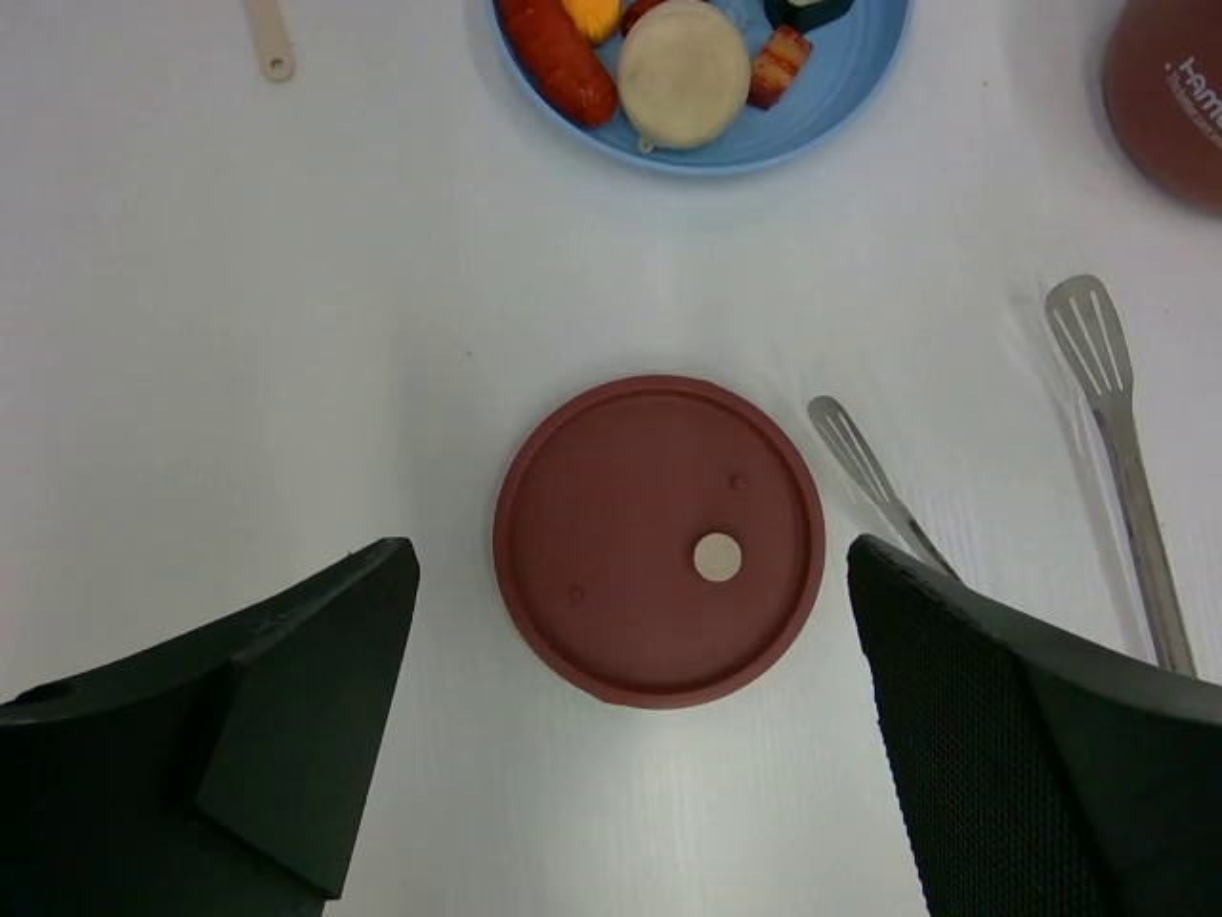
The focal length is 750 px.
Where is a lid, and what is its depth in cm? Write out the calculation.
Location: (659, 526)
Edge pixels: (658, 377), (658, 707)
Span in pixels = 707 - 377 = 330 px
Actual span: about 14.4 cm
Distance = focal length * actual span / span in pixels = 750 * 14.4 / 330 = 32.7 cm
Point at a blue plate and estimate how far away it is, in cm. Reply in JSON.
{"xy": [850, 62], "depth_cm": 35.9}
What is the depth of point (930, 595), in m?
0.11
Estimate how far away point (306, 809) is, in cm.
10.2
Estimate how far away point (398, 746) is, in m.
0.32
